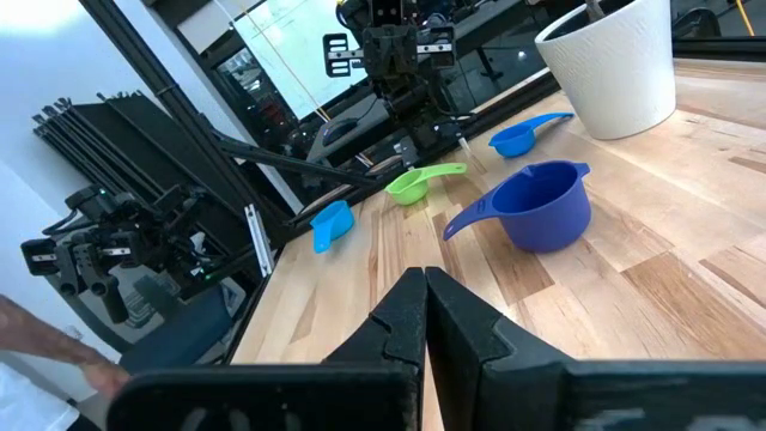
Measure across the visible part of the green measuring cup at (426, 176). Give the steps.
Actual size ≈ 10.4 cm
Edge pixels: (393, 197), (450, 163)
Apparent size = √((450 − 393)² + (197 − 163)²) = 66 px
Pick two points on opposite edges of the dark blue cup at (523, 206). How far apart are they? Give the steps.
Actual size ≈ 11.2 cm
Edge pixels: (469, 206), (589, 206)
Apparent size = 589 − 469 = 120 px
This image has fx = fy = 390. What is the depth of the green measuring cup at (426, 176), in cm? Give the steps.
Distance = focal length × actual size ÷ apparent size = 390 × 10.4 ÷ 66 = 61.5 cm
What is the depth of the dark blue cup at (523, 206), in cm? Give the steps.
Distance = focal length × actual size ÷ apparent size = 390 × 11.2 ÷ 120 = 36.4 cm
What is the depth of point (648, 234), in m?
0.32
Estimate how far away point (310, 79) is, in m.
3.25
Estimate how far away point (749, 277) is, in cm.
24.2
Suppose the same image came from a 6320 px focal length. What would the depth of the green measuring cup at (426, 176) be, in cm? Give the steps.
Distance = focal length × actual size ÷ apparent size = 6320 × 10.4 ÷ 66 = 995.9 cm
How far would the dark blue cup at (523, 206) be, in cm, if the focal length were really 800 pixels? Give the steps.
Distance = focal length × actual size ÷ apparent size = 800 × 11.2 ÷ 120 = 74.7 cm
